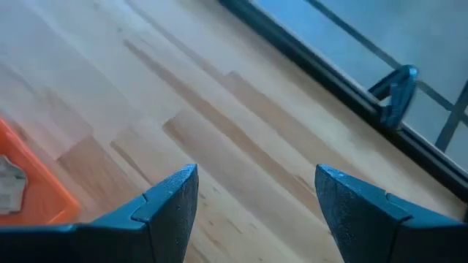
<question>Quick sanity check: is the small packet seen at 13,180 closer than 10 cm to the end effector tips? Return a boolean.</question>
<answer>false</answer>
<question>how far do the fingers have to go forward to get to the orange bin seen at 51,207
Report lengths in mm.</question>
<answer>76 mm</answer>
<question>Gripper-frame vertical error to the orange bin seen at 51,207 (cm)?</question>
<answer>8.0 cm down</answer>
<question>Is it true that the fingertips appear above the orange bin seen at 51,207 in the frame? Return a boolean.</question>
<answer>true</answer>
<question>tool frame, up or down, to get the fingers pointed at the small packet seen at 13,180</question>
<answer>down</answer>
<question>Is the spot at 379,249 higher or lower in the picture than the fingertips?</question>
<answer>lower</answer>
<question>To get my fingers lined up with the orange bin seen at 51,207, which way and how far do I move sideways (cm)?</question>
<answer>17.6 cm left</answer>
